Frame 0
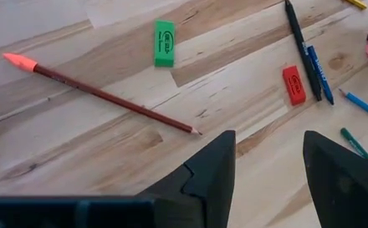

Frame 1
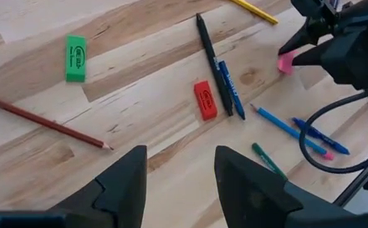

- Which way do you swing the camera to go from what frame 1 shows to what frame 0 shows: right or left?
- left
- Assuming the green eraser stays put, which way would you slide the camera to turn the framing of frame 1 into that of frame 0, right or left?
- left
